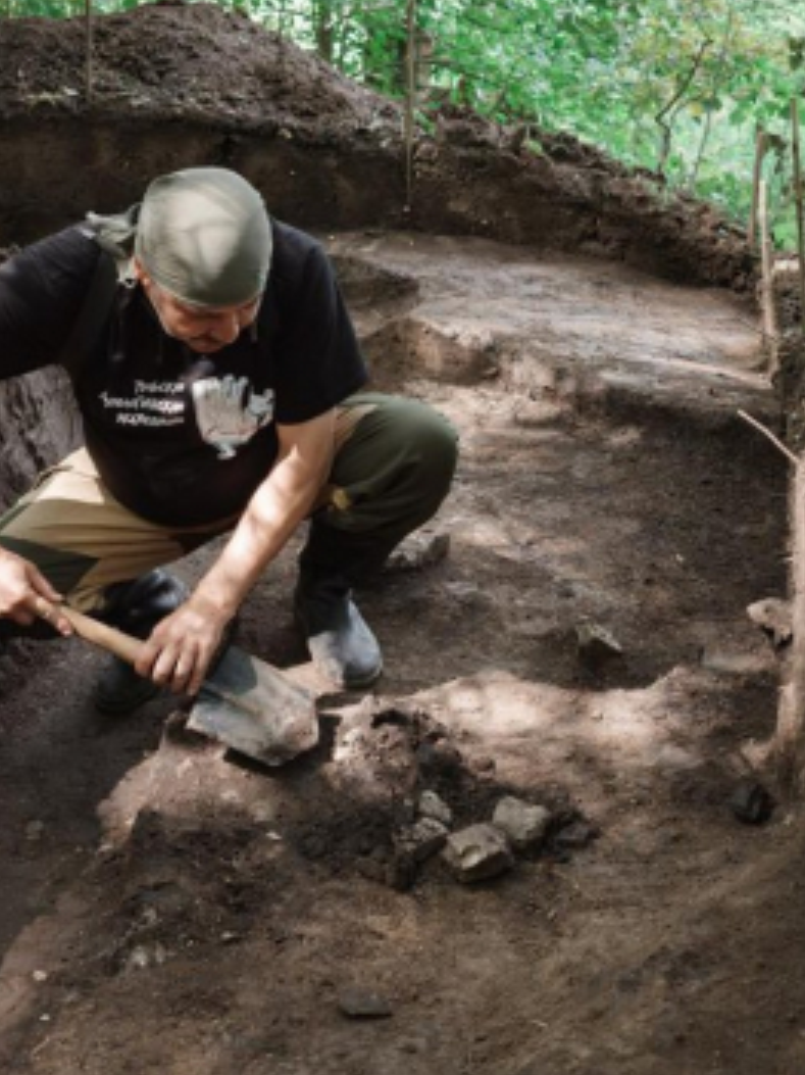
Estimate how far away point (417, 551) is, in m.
3.912
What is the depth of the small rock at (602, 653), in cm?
349.0
